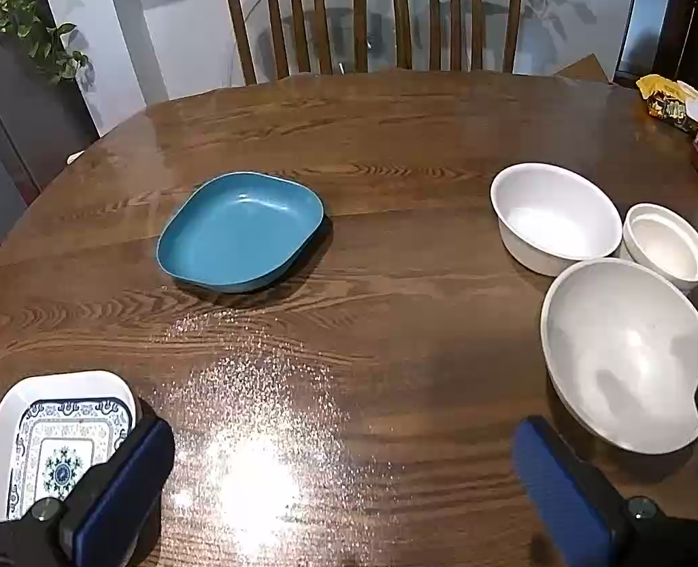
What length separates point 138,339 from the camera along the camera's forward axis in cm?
29.5

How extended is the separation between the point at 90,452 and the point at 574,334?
13.31 inches

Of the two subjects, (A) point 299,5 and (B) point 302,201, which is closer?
(B) point 302,201

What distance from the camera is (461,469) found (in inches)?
8.82

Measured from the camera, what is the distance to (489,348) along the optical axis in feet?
0.90

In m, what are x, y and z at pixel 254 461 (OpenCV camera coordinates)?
(-0.058, 0.108, 0.234)

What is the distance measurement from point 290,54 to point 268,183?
946mm

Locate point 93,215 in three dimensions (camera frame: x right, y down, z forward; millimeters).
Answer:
(-287, -80, 402)

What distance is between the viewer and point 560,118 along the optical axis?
1.558 ft

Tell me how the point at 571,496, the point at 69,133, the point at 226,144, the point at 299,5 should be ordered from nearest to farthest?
1. the point at 571,496
2. the point at 226,144
3. the point at 299,5
4. the point at 69,133

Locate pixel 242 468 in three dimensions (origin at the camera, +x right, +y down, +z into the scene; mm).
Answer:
(-65, 112, 231)

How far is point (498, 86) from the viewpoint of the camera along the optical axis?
1.742 ft

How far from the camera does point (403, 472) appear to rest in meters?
0.23

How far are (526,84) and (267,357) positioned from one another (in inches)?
21.51

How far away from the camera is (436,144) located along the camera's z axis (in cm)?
43.2

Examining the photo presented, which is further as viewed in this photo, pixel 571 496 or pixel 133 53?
pixel 133 53

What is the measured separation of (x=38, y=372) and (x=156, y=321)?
12.5 cm

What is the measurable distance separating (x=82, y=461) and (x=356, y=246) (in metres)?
0.27

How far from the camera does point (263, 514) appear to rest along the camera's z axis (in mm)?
213

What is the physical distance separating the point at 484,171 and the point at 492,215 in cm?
6.7

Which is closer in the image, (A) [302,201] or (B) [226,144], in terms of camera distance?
(A) [302,201]

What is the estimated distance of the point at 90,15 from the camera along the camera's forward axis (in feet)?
2.88

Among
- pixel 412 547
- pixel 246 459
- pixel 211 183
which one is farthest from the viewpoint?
pixel 211 183
